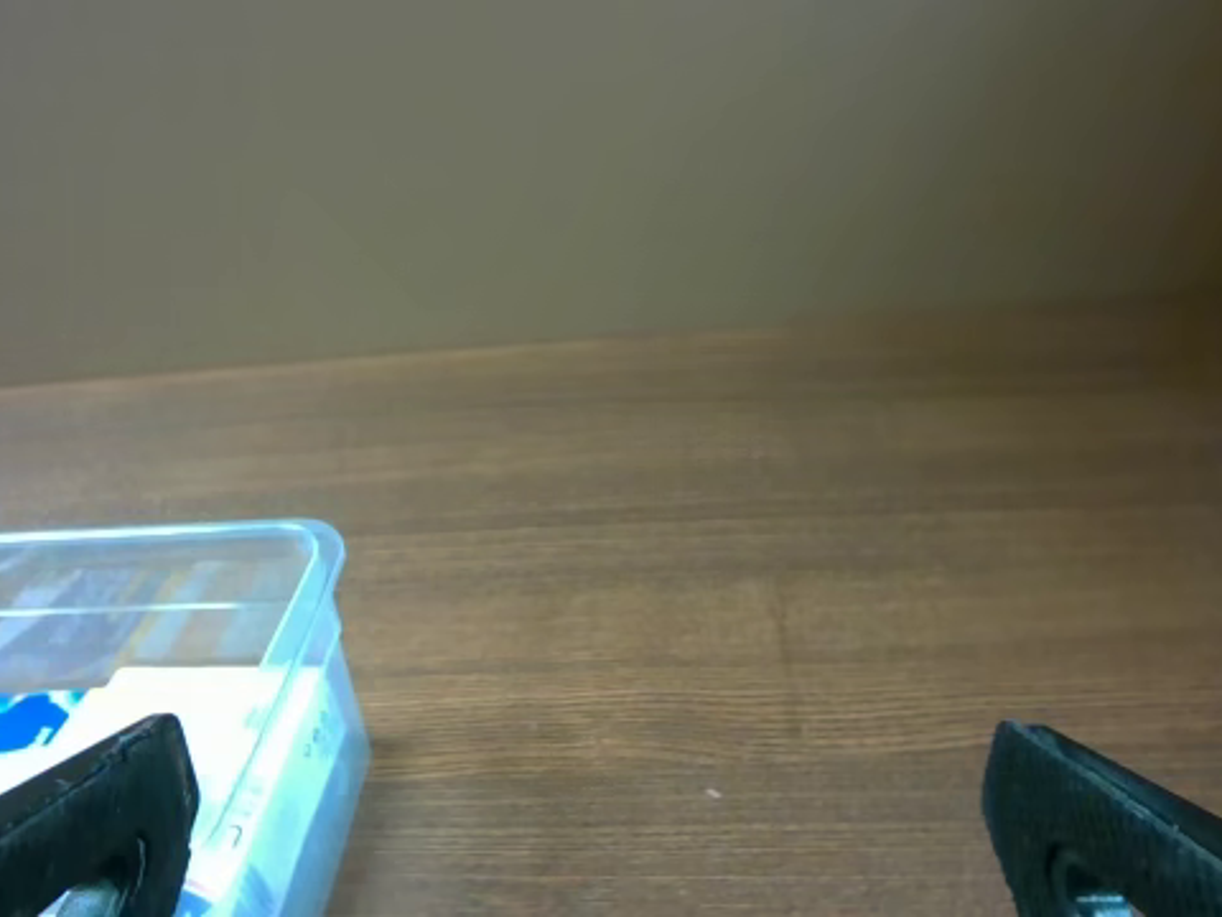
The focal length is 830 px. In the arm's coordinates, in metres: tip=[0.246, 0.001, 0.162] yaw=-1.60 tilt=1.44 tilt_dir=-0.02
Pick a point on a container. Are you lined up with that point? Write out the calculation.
Container: pixel (67, 632)
Where the gripper would land if lowered vertically: below the image
Error right in the image: about -0.217 m
Error up in the image: about 0.164 m
Image right, in the arm's axes = (cos(yaw), sin(yaw)) = (cos(-1.60), sin(-1.60)) = (-0.029, -1.000)
Image up, in the arm's axes = (-sin(yaw), cos(yaw)) = (1.000, -0.029)
Move = error right * image right + error up * image up = -0.217 * (-0.029, -1.000) + 0.164 * (1.000, -0.029) = (0.170, 0.212) m
New position = tip + move = (0.246, 0.001) + (0.170, 0.212) = (0.416, 0.213) m
Length of the move = sqrt(0.170^2 + 0.212^2) = 0.272 m
Lined up (within 0.02 m)? 0.272 >= 0.02, so no
